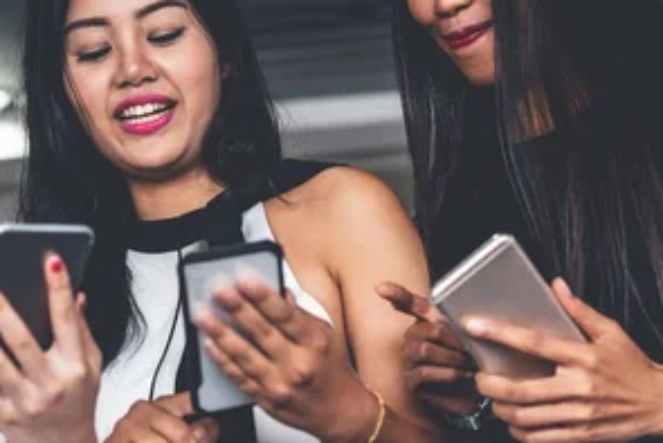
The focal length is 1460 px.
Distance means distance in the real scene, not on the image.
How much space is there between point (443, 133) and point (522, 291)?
0.60 meters

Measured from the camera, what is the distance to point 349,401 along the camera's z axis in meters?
1.34

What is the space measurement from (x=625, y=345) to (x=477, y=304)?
15 centimetres

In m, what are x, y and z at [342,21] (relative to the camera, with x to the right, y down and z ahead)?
(0.03, -0.56, 4.13)

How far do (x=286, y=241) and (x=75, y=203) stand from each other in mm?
272

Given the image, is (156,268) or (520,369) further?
(156,268)

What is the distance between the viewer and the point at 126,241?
1674mm

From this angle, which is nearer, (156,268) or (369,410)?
(369,410)

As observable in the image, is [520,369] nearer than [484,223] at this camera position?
Yes

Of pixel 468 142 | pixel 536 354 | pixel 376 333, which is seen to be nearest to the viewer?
pixel 536 354

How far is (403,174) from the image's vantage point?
534cm

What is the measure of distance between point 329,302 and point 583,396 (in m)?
0.35

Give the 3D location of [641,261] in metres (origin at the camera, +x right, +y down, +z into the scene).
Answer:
(0.31, 0.04, 1.49)

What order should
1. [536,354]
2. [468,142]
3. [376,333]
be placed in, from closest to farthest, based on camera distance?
1. [536,354]
2. [376,333]
3. [468,142]

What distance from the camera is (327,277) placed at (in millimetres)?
1578

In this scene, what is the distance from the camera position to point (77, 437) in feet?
3.94

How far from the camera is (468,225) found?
1.71m

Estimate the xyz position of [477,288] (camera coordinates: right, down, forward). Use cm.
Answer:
(12, 6, 126)

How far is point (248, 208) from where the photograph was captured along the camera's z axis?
1640 mm

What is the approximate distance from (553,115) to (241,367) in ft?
1.67

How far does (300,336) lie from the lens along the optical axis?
1262 millimetres

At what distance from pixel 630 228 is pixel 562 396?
0.87 feet

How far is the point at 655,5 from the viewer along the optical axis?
5.24 ft
